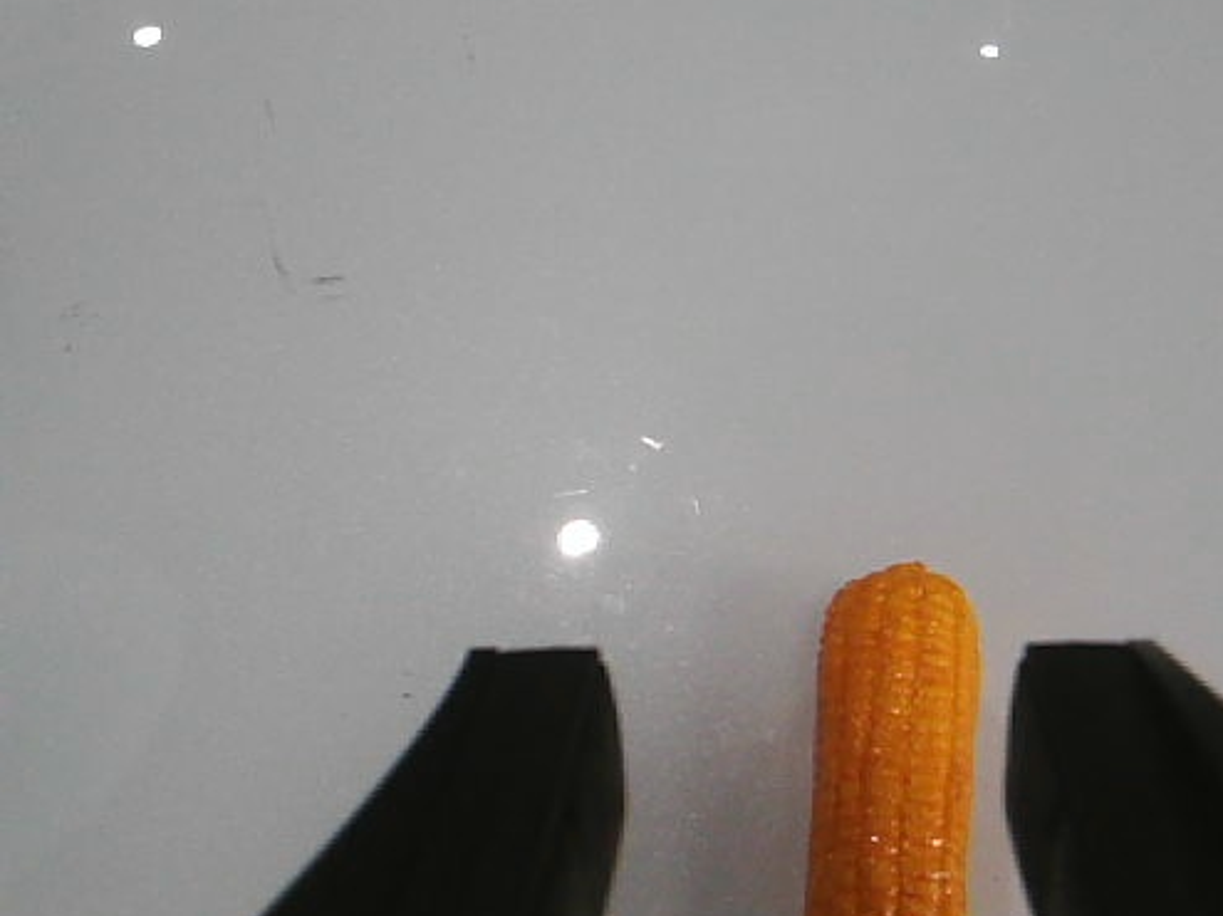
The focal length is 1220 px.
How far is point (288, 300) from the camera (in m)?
0.454
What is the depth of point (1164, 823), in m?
0.087
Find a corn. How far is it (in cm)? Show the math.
Position in the image: (899, 647)
Endpoints: (815, 794), (971, 802)
Size in pixels = √((971 − 815)² + (802 − 794)²) = 156 px
Physical size ≈ 3.9 cm
Distance from the camera = focal length × physical size ÷ size in pixels = 1220 × 3.9 ÷ 156 = 30.5 cm
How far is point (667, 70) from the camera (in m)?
0.529
